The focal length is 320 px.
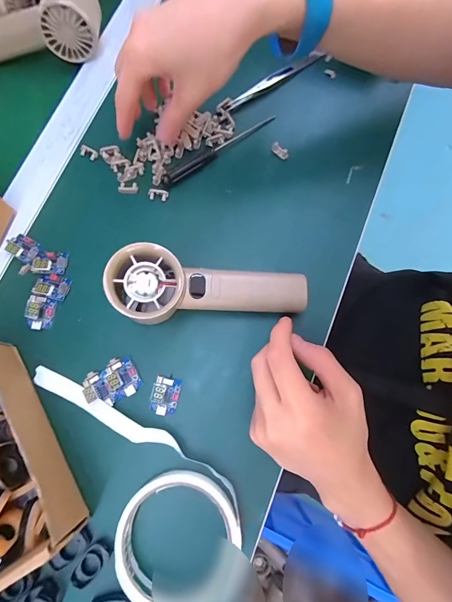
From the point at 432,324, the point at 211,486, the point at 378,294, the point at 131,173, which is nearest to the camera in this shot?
the point at 211,486

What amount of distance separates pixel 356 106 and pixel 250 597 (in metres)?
1.053

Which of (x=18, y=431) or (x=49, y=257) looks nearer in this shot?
(x=18, y=431)

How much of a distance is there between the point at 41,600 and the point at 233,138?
41.8cm

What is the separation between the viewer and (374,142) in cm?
37.0

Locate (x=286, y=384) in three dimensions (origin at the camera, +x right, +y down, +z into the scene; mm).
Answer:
(40, 56, 215)

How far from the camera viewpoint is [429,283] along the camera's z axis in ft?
1.260

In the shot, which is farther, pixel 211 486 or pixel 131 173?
pixel 131 173

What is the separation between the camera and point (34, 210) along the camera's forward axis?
31.9 cm

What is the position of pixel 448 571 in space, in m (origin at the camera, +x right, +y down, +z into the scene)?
(0.173, 0.210, 0.250)

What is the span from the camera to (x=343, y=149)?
37.3 cm

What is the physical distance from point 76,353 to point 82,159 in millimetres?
196

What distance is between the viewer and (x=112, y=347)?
0.287 meters

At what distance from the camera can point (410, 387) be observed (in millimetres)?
354

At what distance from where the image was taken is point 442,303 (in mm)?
361

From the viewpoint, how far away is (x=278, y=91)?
13.31 inches

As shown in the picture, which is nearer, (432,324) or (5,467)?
(5,467)

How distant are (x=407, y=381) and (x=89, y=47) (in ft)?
1.639

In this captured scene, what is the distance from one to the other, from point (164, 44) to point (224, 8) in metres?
0.047

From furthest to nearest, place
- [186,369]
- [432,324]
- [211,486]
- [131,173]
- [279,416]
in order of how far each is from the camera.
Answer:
[432,324] → [131,173] → [186,369] → [211,486] → [279,416]

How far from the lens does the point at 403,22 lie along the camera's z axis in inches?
9.37

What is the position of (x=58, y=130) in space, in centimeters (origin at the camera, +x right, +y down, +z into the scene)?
(-17.7, -18.0, 34.0)

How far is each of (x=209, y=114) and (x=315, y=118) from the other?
12.1 cm
